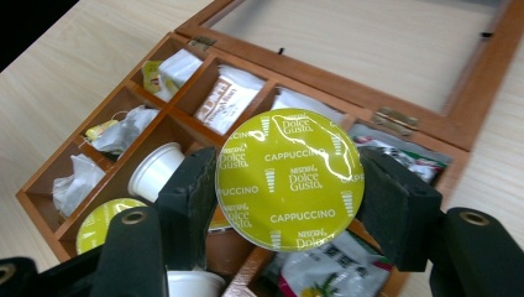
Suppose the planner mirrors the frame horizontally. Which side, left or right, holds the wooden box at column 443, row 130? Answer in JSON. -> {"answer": "left"}
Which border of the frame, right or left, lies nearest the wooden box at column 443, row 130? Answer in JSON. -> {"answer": "right"}
